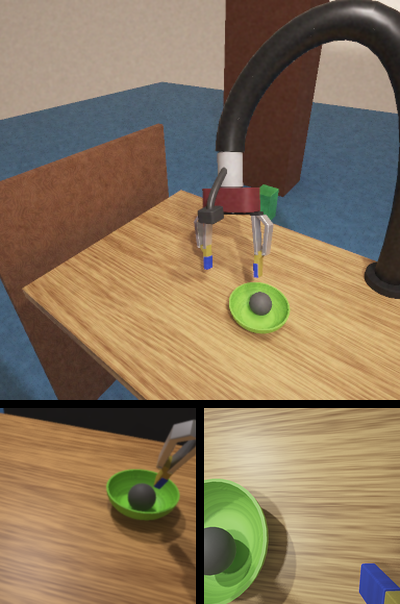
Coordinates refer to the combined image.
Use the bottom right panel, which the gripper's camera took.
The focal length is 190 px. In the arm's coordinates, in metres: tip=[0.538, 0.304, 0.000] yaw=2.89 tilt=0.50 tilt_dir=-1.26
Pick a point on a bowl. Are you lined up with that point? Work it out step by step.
Bowl: at (221, 513)
Going straight down, the gripper lands at: (296, 570)
Offset right in the image ≈ -0.078 m
Offset up in the image ≈ 0.059 m
Image right, in the arm's axes = (cos(yaw), sin(yaw)) = (cos(2.89), sin(2.89)) = (-0.969, 0.249)
Image up, in the arm's axes = (-sin(yaw), cos(yaw)) = (-0.249, -0.969)
Move = offset right × image right + offset up × image up = -0.078 × (-0.969, 0.249) + 0.059 × (-0.249, -0.969) = (0.061, -0.077) m
New position = tip + move = (0.538, 0.304) + (0.061, -0.077) = (0.599, 0.227) m
Length of the move = √(0.061² + (-0.077)²) = 0.098 m
Lined up (within 0.02 m)? 0.098 ≥ 0.02, so no
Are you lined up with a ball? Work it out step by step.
Ball: at (211, 551)
Going straight down, the gripper lands at: (296, 570)
Offset right in the image ≈ -0.060 m
Offset up in the image ≈ 0.020 m
Image right, in the arm's axes = (cos(yaw), sin(yaw)) = (cos(2.89), sin(2.89)) = (-0.969, 0.249)
Image up, in the arm's axes = (-sin(yaw), cos(yaw)) = (-0.249, -0.969)
Move = offset right × image right + offset up × image up = -0.060 × (-0.969, 0.249) + 0.020 × (-0.249, -0.969) = (0.053, -0.034) m
New position = tip + move = (0.538, 0.304) + (0.053, -0.034) = (0.591, 0.270) m
Length of the move = √(0.053² + (-0.034)²) = 0.063 m
Lined up (within 0.02 m)? 0.063 ≥ 0.02, so no
